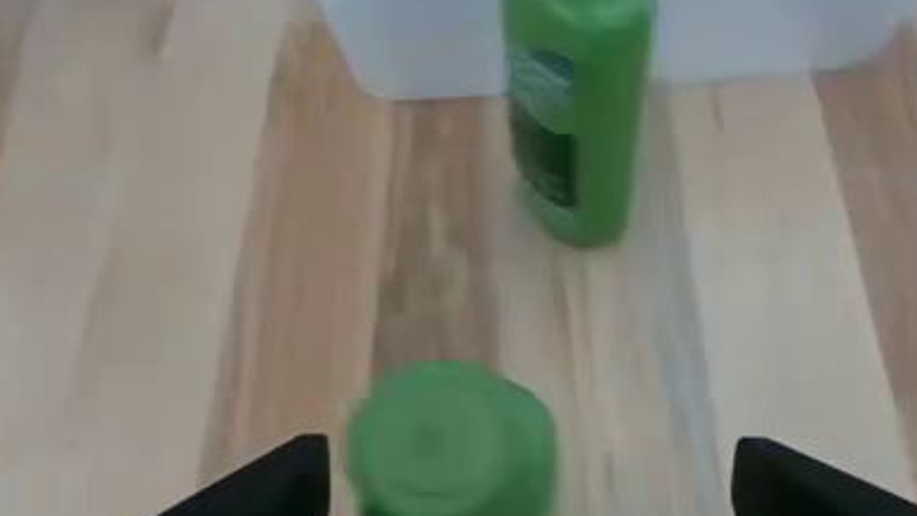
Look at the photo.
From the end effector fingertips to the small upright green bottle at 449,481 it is 21mm.
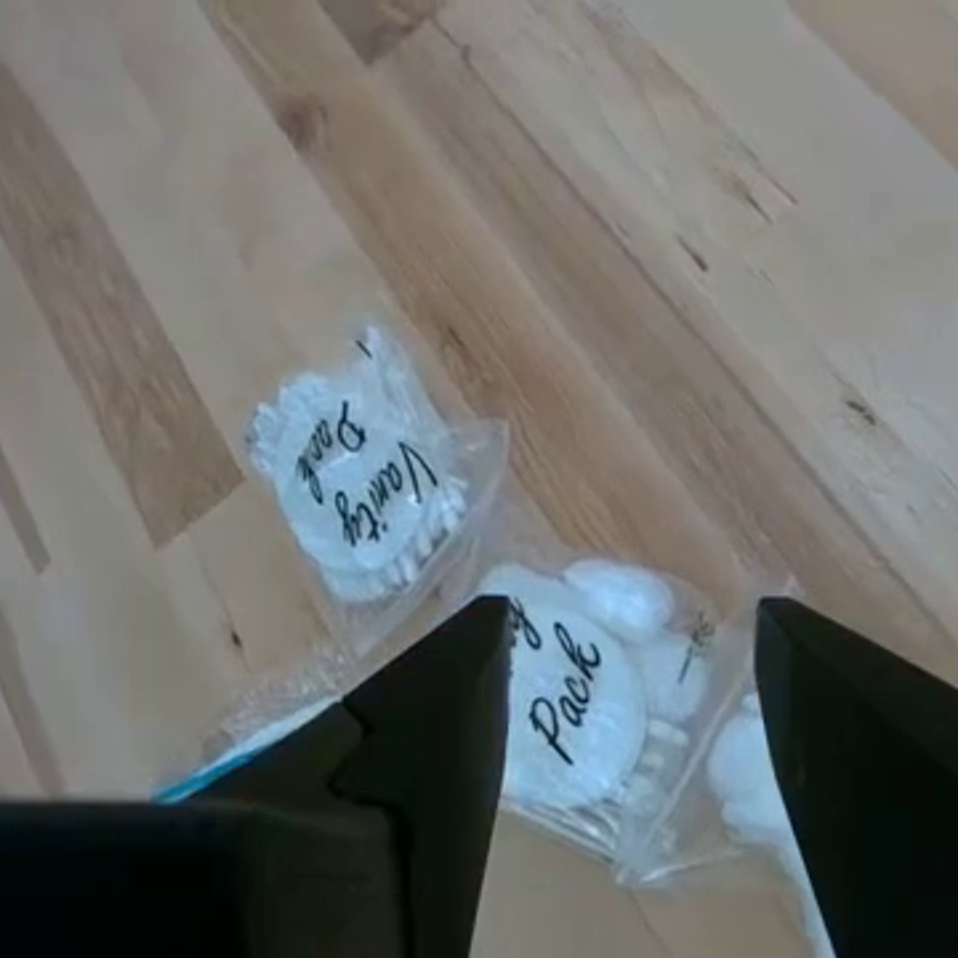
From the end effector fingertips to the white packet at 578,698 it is 148mm.
